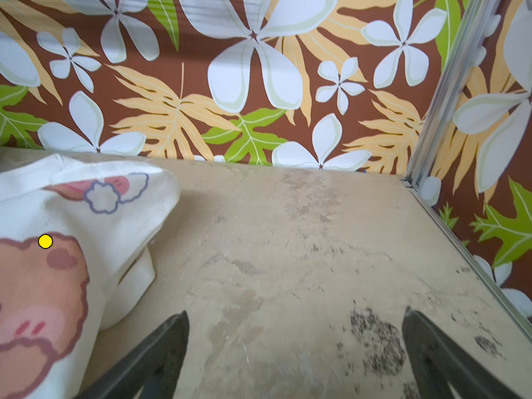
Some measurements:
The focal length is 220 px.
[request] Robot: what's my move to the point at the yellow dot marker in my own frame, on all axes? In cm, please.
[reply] left 16.2 cm, up 0.1 cm, forward 5.3 cm
